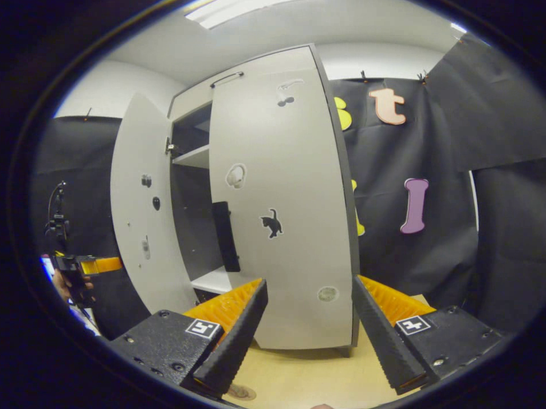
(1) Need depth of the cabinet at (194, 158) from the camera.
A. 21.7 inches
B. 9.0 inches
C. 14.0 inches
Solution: A
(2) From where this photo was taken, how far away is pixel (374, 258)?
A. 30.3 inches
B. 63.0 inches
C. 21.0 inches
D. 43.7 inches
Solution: A
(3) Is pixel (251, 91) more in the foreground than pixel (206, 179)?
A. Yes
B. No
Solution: A
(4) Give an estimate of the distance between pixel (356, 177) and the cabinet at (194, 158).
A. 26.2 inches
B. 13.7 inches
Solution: A
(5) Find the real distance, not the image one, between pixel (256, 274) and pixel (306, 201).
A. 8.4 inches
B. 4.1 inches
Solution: A
